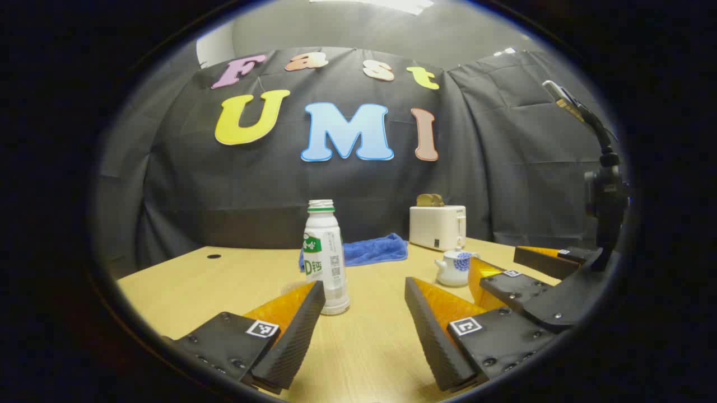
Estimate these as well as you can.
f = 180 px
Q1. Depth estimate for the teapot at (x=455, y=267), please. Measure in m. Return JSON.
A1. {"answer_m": 0.295}

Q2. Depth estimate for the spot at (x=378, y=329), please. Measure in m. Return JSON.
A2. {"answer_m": 0.212}

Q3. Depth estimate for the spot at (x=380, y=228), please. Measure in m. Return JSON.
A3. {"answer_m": 0.748}

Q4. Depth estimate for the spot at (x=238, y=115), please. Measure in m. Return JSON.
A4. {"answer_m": 0.581}

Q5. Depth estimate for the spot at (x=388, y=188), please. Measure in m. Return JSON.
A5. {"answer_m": 0.747}

